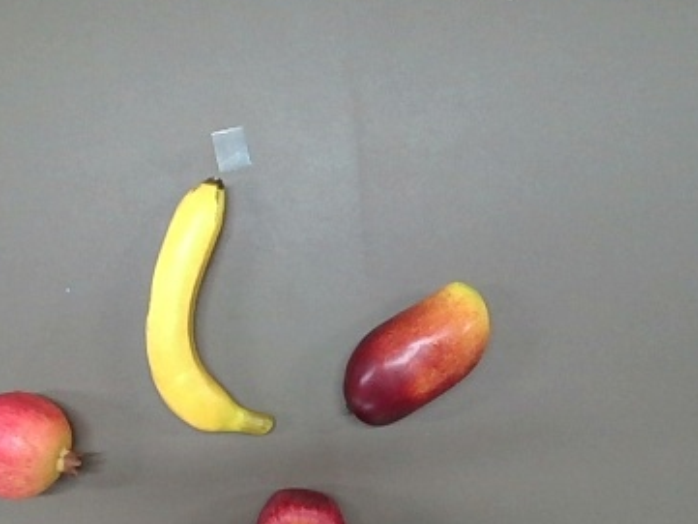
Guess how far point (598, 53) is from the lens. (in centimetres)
It's about 58.0 centimetres away.
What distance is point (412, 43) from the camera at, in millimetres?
Estimated at 571 millimetres.
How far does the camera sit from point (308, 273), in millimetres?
It's 563 millimetres away.
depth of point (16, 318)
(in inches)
21.5 inches or so.
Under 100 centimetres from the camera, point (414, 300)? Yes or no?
Yes
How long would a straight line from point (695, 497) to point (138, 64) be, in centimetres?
roughly 52.8 centimetres
